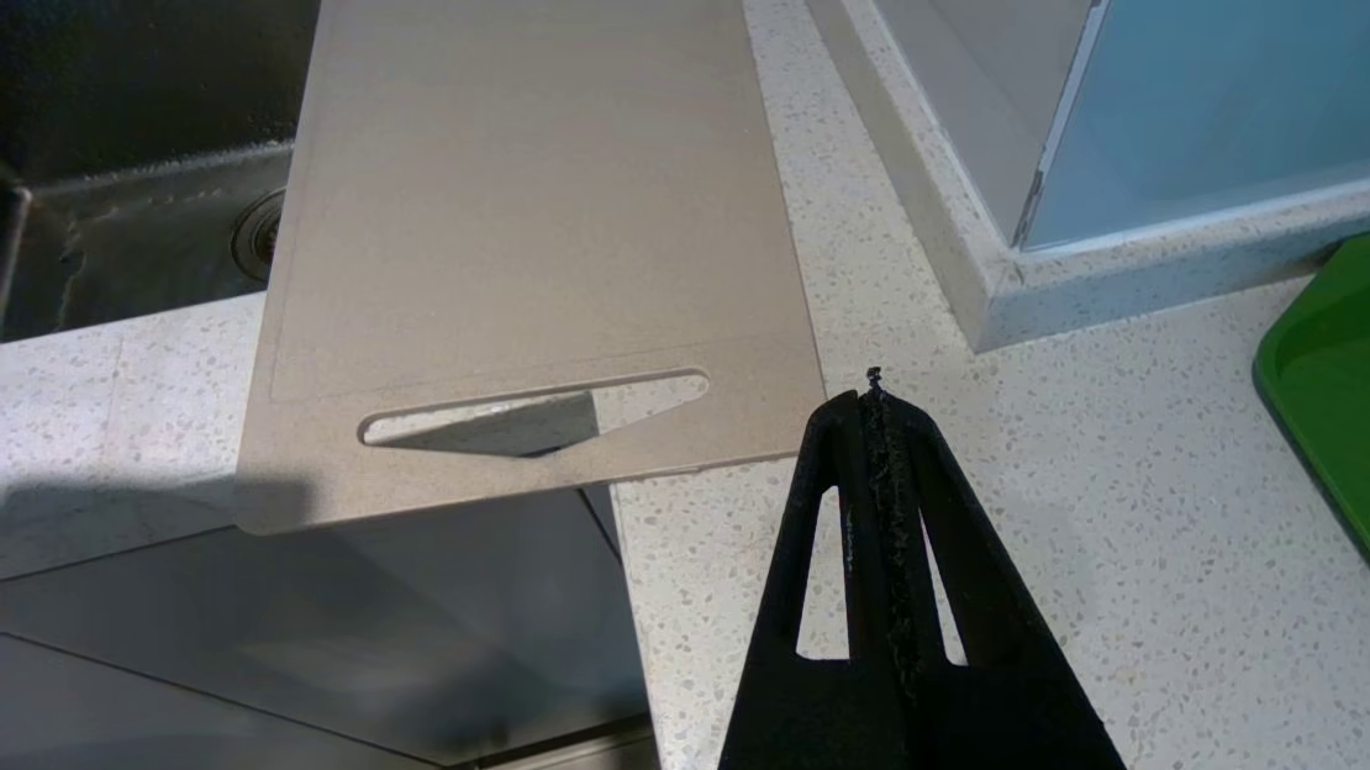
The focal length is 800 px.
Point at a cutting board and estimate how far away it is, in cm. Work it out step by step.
Location: (535, 251)
Edges: (273, 270), (782, 194)
Span in the image = √((782 - 273)² + (270 - 194)²) = 515 px
True span ≈ 26.7 cm
Distance = focal length × true span / span in the image = 800 × 26.7 / 515 = 41.5 cm
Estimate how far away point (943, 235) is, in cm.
36.8
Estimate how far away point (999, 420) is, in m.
0.344
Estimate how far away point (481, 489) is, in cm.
33.9
